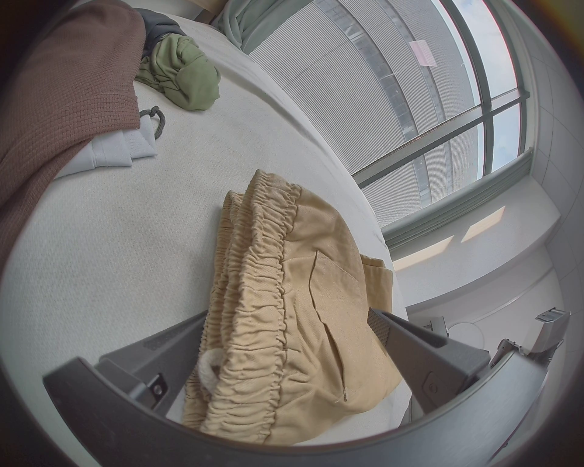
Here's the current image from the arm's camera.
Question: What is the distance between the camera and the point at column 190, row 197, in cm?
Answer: 9.9 centimeters, roughly.

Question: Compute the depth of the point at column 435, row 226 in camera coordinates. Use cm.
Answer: Somewhere near 147.2 centimeters.

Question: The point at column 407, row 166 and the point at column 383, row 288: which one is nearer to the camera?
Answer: The point at column 383, row 288, I think.

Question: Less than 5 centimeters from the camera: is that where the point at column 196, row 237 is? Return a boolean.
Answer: False

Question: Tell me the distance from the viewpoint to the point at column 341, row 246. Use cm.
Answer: Close to 16.6 centimeters.

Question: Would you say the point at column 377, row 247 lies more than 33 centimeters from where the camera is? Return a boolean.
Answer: True

